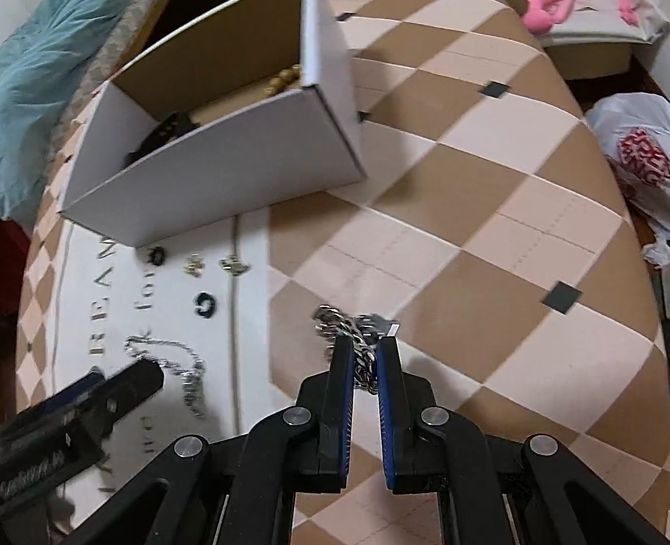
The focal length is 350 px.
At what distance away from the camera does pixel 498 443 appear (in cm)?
6.6

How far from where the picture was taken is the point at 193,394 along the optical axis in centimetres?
17.9

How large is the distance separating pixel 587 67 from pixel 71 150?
0.884 meters

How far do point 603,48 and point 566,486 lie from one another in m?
0.751

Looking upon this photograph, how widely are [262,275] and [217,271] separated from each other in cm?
3.1

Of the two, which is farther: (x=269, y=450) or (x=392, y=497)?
(x=392, y=497)

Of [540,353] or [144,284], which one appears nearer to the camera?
[540,353]

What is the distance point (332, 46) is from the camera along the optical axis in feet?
0.502

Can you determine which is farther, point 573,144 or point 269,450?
point 573,144

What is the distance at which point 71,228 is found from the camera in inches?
11.25

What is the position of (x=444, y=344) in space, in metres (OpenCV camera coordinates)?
(0.045, 0.031, 0.141)

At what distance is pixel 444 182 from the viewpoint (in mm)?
161

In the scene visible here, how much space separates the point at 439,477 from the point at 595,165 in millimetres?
160

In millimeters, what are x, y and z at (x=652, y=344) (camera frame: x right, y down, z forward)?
(136, 34, 104)

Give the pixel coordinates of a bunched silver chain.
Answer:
[356,331]

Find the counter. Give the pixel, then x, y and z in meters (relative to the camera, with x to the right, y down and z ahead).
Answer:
[482, 188], at (0.069, -0.039, 0.153)

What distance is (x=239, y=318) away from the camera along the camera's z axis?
0.594 ft

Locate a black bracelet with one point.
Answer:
(167,131)

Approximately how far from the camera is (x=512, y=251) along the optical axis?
0.461ft

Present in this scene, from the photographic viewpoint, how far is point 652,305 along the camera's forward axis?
0.109 meters
